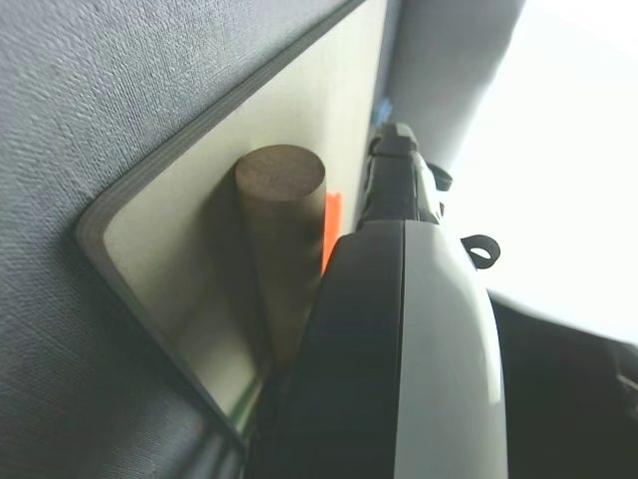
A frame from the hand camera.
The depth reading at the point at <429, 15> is 0.286 meters.
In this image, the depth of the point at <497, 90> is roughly 0.318 meters.
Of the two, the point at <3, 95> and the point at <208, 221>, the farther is the point at <208, 221>.
